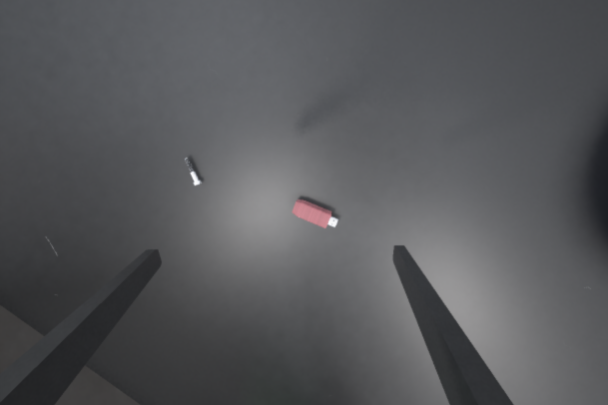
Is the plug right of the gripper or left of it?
Right

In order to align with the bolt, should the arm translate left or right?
Left

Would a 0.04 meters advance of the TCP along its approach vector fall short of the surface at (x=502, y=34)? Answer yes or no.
Yes

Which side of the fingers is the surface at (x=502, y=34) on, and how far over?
Right by 0.143 meters

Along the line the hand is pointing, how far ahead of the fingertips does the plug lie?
0.084 meters

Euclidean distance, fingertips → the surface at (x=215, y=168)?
0.131 meters

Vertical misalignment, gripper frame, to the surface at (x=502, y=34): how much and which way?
Up by 0.104 meters

